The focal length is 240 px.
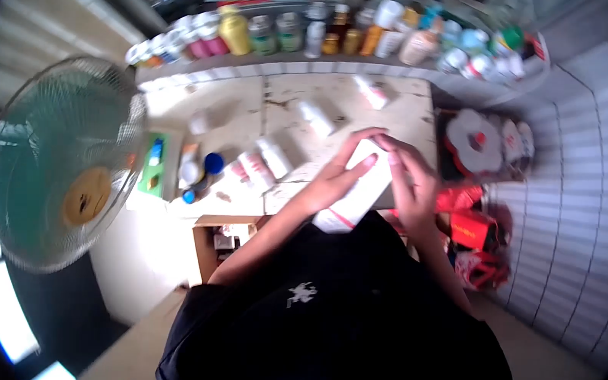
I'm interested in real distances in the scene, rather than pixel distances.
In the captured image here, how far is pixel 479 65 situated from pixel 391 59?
0.281 m

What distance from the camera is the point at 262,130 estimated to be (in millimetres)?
616

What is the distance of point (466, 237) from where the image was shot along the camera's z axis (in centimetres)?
103.3

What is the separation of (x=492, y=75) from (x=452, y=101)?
0.274 m

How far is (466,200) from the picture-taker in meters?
1.192

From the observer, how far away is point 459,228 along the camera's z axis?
109.1cm

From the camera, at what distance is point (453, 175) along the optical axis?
0.754 metres

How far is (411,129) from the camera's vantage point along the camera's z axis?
0.592m

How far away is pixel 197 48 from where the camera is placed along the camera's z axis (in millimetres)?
472

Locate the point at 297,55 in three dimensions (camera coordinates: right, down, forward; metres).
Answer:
(-0.018, -0.345, 0.532)

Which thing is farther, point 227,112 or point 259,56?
point 227,112

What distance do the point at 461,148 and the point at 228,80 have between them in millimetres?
801

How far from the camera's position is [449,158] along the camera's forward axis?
0.716 meters

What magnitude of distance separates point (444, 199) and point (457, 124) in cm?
56.3

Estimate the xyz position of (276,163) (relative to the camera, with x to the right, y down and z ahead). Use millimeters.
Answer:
(-66, -64, 572)

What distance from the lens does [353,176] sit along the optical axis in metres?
0.316

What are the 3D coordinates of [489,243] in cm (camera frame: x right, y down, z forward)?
(94.0, 30.0, 89.8)

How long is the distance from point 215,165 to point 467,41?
0.752 metres

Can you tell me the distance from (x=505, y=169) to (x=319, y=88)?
828 mm
